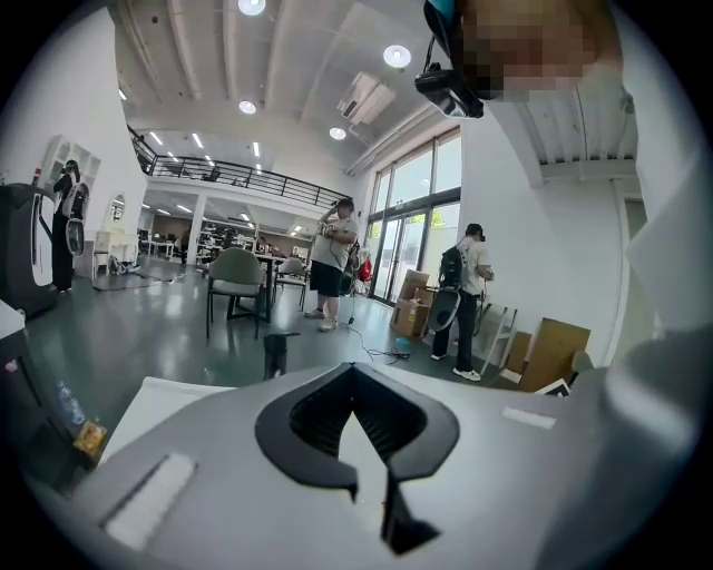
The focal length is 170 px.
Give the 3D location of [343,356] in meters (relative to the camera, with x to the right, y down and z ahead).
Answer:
(-0.062, 0.684, 1.443)

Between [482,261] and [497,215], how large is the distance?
1202mm

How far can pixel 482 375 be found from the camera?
1.375 m

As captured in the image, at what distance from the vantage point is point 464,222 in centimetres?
238.6

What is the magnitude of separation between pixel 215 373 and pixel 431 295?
257.8 cm

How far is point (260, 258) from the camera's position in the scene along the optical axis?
165.2 cm

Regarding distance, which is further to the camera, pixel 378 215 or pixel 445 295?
pixel 378 215

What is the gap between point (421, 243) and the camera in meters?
3.522

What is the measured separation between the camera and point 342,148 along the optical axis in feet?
18.398

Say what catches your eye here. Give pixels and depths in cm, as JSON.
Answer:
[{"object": "hall", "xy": [335, 262], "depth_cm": 193.7}]

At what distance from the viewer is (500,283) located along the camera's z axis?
182.8 centimetres

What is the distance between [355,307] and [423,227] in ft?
7.659

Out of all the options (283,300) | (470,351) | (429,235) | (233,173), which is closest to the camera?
(470,351)

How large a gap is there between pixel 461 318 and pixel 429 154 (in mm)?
4298

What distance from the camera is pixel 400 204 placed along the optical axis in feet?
13.774

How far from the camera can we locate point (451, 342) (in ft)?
6.334

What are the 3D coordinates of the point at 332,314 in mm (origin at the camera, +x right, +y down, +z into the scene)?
(-223, 412, 2053)

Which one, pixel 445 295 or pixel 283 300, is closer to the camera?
pixel 445 295
